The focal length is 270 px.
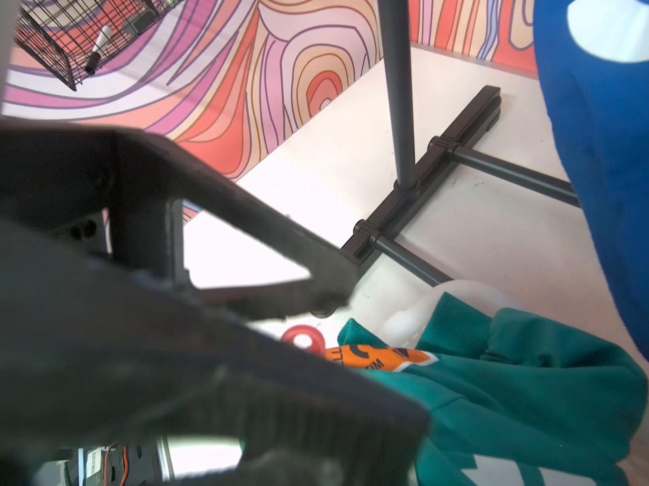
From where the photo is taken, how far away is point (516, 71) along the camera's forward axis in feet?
1.550

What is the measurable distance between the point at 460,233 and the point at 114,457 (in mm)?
515

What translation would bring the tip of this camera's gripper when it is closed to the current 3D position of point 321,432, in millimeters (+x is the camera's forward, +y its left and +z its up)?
(-40, -6, 15)

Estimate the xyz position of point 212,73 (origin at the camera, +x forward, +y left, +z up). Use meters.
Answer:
(0.468, 0.199, 0.280)

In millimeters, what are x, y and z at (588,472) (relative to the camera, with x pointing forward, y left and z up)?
(148, -133, -108)

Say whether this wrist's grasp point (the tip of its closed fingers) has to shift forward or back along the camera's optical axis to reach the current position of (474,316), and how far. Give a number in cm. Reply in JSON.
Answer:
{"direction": "forward", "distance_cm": 11.7}

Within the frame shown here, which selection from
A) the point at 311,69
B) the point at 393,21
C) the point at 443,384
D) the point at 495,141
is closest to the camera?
the point at 443,384

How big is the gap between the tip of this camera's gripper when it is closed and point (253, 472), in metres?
0.042

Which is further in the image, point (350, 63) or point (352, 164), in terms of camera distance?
point (350, 63)

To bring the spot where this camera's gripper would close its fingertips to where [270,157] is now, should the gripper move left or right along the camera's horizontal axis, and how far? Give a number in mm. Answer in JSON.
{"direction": "left", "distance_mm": 104}

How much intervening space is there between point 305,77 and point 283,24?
0.100 m

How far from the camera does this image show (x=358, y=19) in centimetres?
57.8

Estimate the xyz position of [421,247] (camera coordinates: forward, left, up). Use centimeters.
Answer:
(36.1, -12.3, -0.6)

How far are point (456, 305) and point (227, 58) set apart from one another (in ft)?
1.672

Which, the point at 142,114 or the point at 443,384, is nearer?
the point at 443,384

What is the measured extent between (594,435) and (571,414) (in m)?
0.014

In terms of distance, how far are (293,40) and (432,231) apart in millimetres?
432

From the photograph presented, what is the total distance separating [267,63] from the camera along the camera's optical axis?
1.686ft

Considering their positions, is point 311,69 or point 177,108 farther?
point 311,69

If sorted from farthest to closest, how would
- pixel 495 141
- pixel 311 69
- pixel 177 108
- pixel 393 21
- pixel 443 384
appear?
pixel 311 69, pixel 177 108, pixel 495 141, pixel 393 21, pixel 443 384

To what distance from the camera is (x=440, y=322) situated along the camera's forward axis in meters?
0.218

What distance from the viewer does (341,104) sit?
0.557 m

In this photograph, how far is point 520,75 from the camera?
1.530 feet

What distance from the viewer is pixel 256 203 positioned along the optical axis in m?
0.089

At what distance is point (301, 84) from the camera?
0.580 metres

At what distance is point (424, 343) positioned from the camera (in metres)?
0.222
